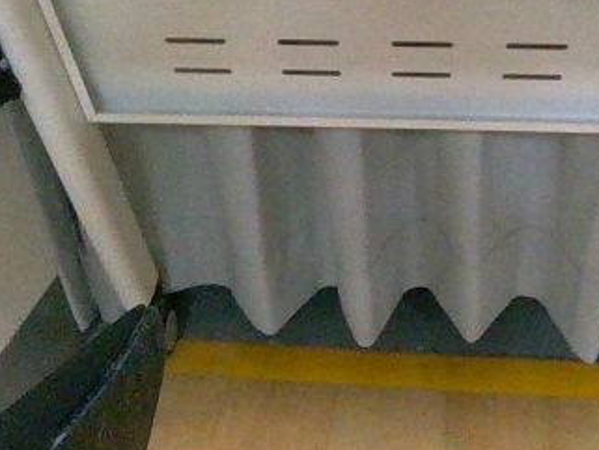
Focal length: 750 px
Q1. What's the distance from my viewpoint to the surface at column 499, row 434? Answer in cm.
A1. The depth is 72.3 centimetres.

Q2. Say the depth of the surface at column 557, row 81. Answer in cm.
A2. It's about 57.1 centimetres away.

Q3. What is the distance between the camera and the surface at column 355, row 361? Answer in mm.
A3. Around 791 millimetres.

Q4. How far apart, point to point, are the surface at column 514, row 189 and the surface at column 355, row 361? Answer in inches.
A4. I'd say 9.8 inches.

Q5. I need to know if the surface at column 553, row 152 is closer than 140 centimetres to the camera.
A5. Yes.

